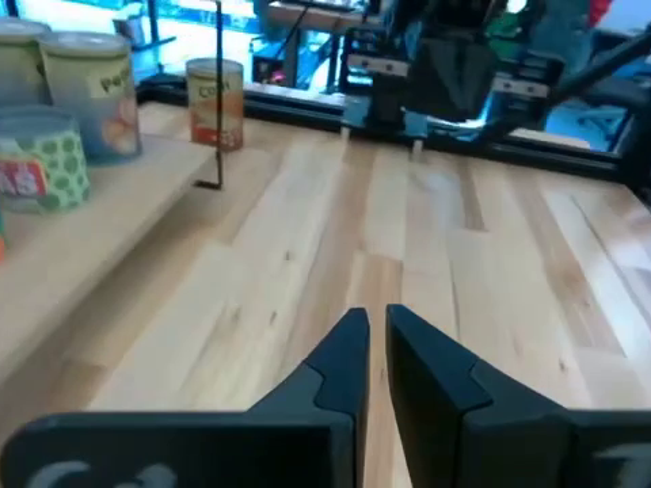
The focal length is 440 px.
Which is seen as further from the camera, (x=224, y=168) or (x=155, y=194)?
(x=224, y=168)

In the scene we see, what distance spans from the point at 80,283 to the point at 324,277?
0.18 m

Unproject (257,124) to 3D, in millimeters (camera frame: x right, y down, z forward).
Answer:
(-101, -177, 652)

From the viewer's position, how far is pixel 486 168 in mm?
613

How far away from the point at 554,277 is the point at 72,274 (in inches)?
15.73

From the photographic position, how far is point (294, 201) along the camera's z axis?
0.47 metres

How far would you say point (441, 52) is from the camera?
34.4cm

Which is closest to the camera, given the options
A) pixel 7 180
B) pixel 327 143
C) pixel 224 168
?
pixel 7 180

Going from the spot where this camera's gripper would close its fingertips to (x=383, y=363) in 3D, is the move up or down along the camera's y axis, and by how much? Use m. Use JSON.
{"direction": "down", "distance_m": 0.063}

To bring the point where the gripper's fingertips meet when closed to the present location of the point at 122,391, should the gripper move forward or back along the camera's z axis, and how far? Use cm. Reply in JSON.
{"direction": "forward", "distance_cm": 15.3}

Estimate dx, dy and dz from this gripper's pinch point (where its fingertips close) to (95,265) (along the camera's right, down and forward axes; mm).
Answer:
(-160, -7, 174)

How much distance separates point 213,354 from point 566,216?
1.457 feet

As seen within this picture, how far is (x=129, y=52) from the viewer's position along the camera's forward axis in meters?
0.38

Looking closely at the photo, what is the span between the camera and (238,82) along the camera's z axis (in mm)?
519

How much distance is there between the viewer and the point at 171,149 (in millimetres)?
437

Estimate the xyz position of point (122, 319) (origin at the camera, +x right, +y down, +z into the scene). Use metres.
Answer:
(-0.141, 0.053, 0.307)

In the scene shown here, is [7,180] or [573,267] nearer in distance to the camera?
[7,180]

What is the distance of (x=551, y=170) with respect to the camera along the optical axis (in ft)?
2.08

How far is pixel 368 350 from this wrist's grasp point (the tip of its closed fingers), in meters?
0.03

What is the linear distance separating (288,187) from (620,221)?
40.8cm

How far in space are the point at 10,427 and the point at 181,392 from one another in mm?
89

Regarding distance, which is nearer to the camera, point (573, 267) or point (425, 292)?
point (425, 292)

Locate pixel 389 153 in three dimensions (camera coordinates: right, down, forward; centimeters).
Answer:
(9.1, -12.7, 61.8)

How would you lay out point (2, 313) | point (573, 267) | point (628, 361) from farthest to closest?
point (573, 267) → point (628, 361) → point (2, 313)

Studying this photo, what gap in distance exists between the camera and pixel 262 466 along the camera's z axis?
0.119 feet

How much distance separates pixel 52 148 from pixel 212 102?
0.23 m

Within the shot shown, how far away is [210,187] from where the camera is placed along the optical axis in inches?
18.70
